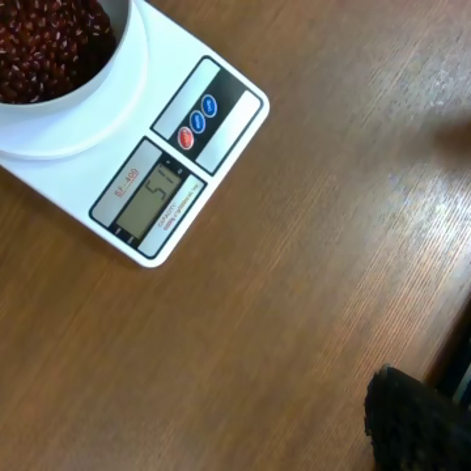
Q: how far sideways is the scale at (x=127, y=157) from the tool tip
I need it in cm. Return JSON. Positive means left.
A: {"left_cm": 3.3}
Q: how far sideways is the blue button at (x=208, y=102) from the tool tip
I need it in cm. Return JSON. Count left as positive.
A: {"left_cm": -2.3}
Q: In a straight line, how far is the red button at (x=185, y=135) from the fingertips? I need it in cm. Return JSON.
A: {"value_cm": 23.1}
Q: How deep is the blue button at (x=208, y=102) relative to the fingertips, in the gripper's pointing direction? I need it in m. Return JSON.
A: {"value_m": 0.244}
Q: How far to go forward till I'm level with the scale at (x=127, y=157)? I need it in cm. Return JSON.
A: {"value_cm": 21.8}
